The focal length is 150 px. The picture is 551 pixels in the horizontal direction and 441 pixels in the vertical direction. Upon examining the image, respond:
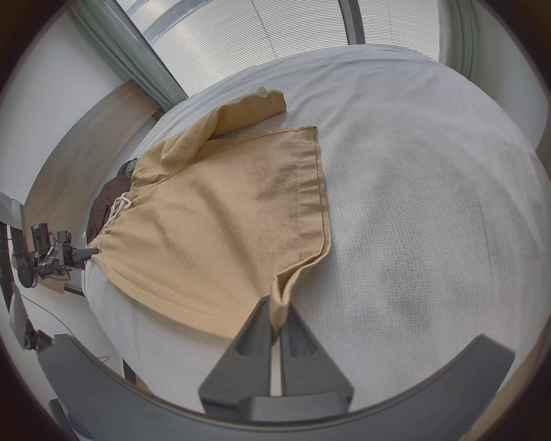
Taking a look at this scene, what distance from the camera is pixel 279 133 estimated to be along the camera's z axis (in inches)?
7.75

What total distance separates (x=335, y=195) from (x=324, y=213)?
21 mm

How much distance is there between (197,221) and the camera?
15.9 cm

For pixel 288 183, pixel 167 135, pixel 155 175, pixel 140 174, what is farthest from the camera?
pixel 167 135

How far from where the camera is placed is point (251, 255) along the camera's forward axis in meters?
0.123

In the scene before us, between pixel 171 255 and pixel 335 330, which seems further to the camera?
pixel 171 255

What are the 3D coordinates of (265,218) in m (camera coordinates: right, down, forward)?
(-0.009, -0.003, 0.135)

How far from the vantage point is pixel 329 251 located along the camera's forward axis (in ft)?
0.377

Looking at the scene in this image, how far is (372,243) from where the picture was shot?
0.344ft

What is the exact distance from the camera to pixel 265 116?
0.222 meters

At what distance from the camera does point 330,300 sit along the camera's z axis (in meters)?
0.100

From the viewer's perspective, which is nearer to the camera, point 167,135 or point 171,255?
point 171,255

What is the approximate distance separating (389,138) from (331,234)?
14.0cm

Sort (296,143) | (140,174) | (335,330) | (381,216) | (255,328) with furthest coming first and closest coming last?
(140,174), (296,143), (381,216), (335,330), (255,328)

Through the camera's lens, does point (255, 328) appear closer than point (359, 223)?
Yes

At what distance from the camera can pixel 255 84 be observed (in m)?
0.377

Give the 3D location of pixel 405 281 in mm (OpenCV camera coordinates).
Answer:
(97, 45, 84)

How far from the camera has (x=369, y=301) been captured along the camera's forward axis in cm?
9.0

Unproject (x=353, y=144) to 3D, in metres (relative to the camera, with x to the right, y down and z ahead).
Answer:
(0.090, -0.088, 0.148)

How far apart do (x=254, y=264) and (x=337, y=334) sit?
8.4 centimetres

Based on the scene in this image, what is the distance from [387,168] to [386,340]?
5.93 inches

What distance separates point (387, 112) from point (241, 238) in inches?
10.31

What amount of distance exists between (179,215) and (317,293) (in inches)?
7.17
